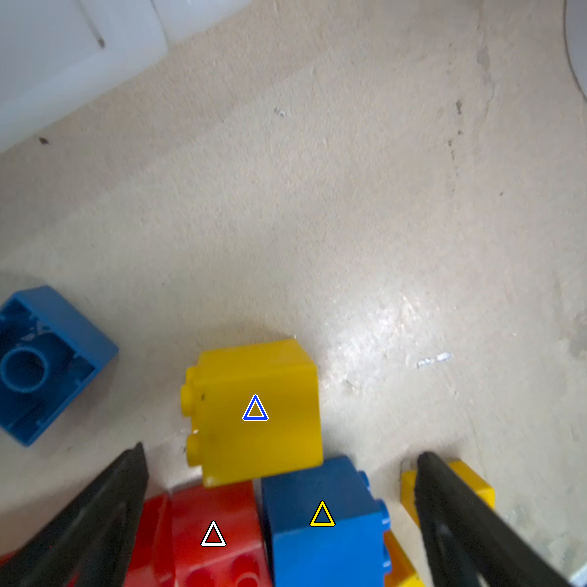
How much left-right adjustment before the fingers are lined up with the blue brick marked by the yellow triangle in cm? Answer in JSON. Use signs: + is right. {"right_cm": 1.5}
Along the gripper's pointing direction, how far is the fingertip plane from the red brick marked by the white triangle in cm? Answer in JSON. {"value_cm": 0.7}
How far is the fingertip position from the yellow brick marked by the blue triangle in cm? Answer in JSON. {"value_cm": 1.9}
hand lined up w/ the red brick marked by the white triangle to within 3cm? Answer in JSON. {"value": false}
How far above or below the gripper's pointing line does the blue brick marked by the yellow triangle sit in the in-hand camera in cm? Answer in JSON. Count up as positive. {"up_cm": -3.0}
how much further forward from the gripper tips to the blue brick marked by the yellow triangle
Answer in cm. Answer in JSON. {"value_cm": 0.7}
